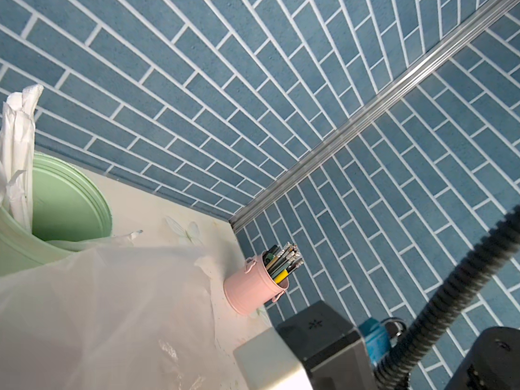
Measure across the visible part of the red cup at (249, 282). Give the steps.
Actual size: about 8.5 cm
Edge pixels: (238, 271), (267, 300)
Size in pixels = sqrt((267 - 238)^2 + (300 - 271)^2) = 41 px
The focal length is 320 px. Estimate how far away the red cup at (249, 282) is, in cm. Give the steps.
Distance from the camera = focal length * actual size / size in pixels = 320 * 8.5 / 41 = 66.3 cm
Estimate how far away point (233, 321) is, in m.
0.676
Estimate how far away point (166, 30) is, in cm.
48.5
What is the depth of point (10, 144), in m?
0.253
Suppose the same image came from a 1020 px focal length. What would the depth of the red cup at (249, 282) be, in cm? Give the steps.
Distance from the camera = focal length * actual size / size in pixels = 1020 * 8.5 / 41 = 211.5 cm
